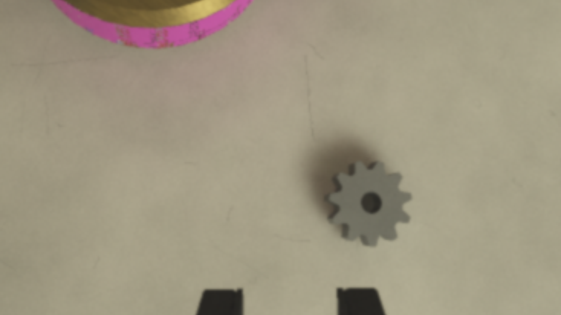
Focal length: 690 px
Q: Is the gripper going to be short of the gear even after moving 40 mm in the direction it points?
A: yes
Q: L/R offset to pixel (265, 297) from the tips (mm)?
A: left: 7
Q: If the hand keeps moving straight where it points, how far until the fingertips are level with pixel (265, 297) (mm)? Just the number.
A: 87
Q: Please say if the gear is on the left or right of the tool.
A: right
